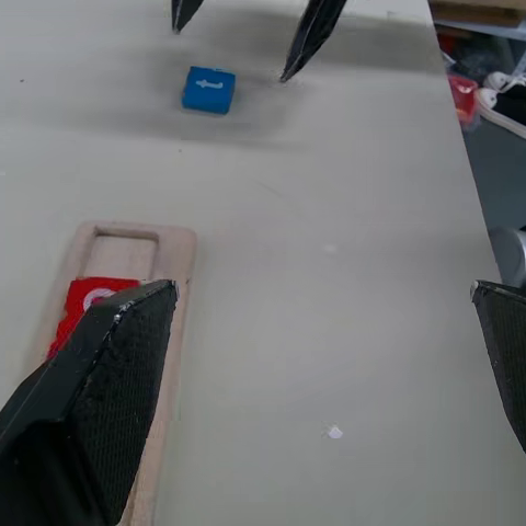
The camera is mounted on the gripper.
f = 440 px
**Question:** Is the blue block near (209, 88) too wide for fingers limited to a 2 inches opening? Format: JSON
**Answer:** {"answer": false}

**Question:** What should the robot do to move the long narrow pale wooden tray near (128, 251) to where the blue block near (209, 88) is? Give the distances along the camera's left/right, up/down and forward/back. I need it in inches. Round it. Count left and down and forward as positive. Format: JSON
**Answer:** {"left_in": -1, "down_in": -4, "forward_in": 2}

